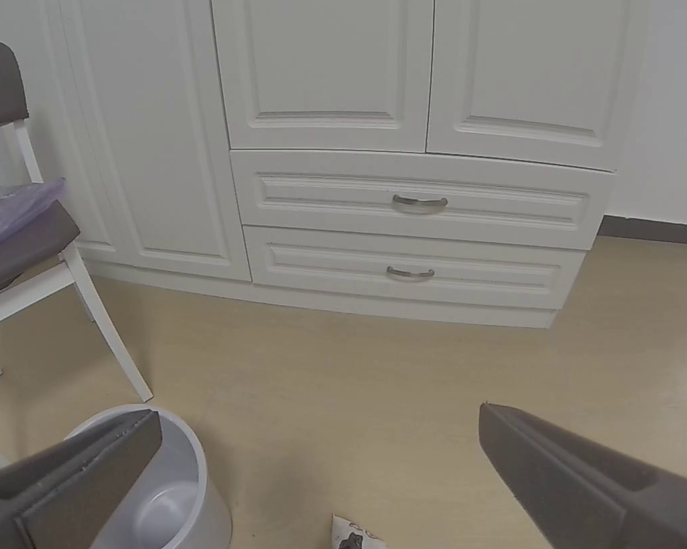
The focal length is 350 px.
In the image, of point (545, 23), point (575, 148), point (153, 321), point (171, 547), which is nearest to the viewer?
point (171, 547)

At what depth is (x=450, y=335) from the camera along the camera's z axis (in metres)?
0.86

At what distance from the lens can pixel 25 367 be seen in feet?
2.31

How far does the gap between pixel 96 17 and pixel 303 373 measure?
3.010 ft

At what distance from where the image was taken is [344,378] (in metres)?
0.77

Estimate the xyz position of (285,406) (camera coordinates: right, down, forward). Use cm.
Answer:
(-11.9, 27.8, 70.5)

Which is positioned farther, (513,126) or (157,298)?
(157,298)

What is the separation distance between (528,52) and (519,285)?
0.50m

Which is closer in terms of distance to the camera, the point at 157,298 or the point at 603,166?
the point at 603,166

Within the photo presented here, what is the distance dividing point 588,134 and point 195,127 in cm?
78.8

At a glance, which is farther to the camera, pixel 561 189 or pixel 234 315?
pixel 234 315

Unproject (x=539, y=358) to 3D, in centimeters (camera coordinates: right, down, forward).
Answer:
(48.1, 21.1, 79.3)

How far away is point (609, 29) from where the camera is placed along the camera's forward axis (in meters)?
0.43

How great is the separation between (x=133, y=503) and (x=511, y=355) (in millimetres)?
856

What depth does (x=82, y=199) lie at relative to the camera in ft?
2.68

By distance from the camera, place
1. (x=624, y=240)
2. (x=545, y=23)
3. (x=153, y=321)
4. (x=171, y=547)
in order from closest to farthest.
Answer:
(x=171, y=547) → (x=545, y=23) → (x=153, y=321) → (x=624, y=240)

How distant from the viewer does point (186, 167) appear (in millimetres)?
713

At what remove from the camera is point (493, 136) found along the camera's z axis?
586 millimetres

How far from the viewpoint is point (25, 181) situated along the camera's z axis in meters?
0.80

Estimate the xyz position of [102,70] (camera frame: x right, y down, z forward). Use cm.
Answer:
(-53.1, -44.6, 58.2)

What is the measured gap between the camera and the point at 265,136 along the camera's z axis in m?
0.65

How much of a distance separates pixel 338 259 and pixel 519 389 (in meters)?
0.51

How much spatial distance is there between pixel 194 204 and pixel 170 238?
147mm
